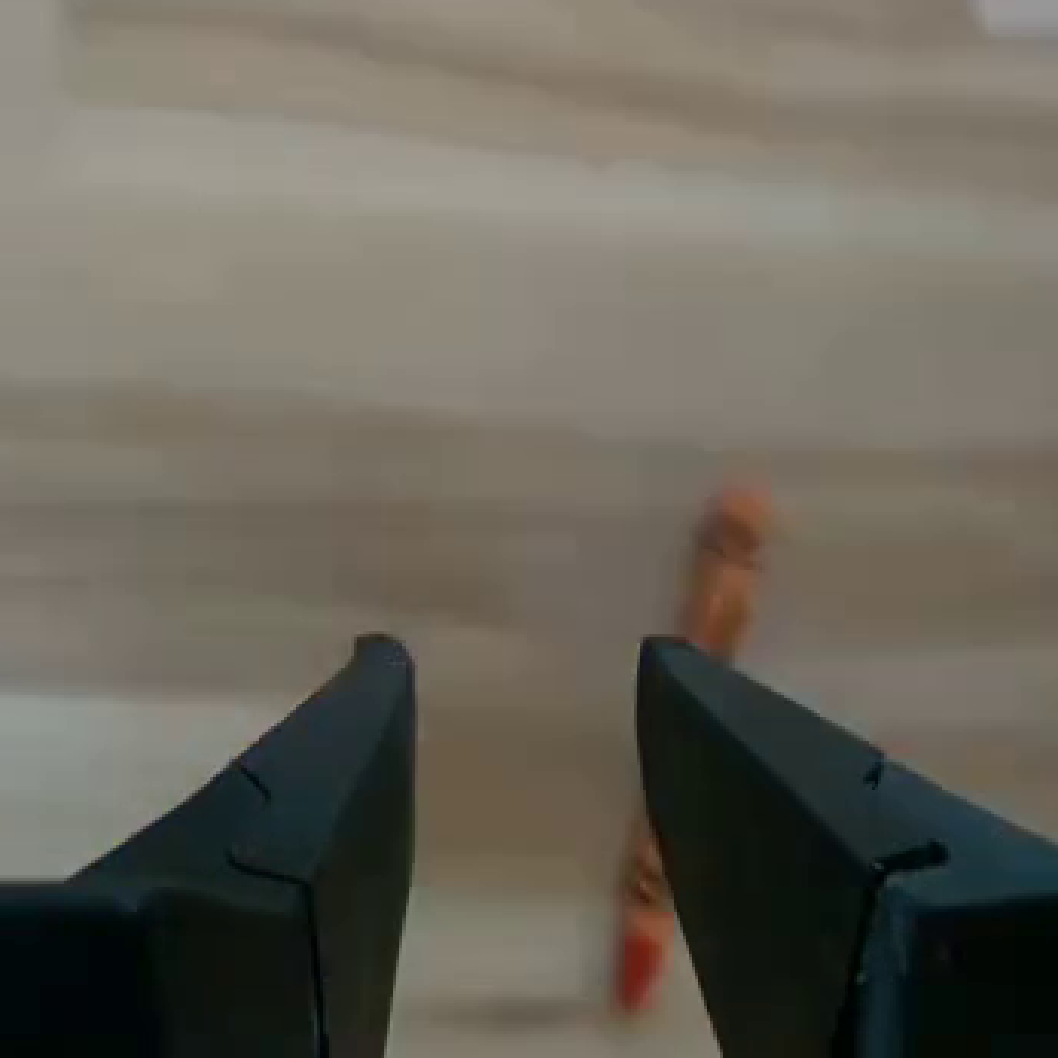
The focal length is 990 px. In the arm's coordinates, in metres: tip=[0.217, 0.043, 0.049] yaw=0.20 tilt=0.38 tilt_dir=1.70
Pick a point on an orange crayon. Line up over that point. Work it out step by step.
Orange crayon: pixel (724, 583)
Spot straight below the gripper: (497, 623)
Gap right in the image ≈ 0.041 m
Gap up in the image ≈ 0.007 m
Image right, in the arm's axes = (cos(yaw), sin(yaw)) = (cos(0.20), sin(0.20)) = (0.980, 0.199)
Image up, in the arm's axes = (-sin(yaw), cos(yaw)) = (-0.199, 0.980)
Move = gap right × image right + gap up × image up = 0.041 × (0.980, 0.199) + 0.007 × (-0.199, 0.980) = (0.039, 0.015) m
Target = tip + move = (0.217, 0.043) + (0.039, 0.015) = (0.256, 0.058) m
Distance to move = √(0.039² + 0.015²) = 0.042 m
Lined up before the move (within 0.02 m)? 0.042 ≥ 0.02, so no
